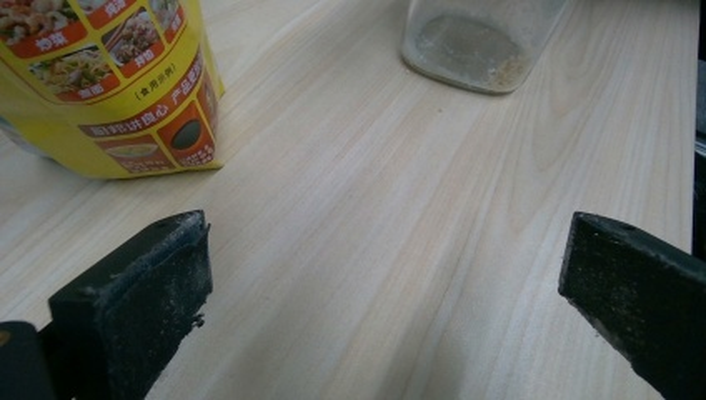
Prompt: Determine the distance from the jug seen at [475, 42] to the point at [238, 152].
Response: 13.2 centimetres

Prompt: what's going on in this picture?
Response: a gripper's two black jaws are open over a light wood-grain table with a yellow food packet and a clear container on it.

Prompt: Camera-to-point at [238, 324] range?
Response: 12.1 centimetres

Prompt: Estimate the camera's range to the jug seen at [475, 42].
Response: 18.8 centimetres

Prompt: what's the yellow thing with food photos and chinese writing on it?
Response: a food packet

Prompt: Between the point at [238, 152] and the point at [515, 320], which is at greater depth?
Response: the point at [238, 152]

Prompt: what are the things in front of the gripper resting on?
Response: a light wood-grain table

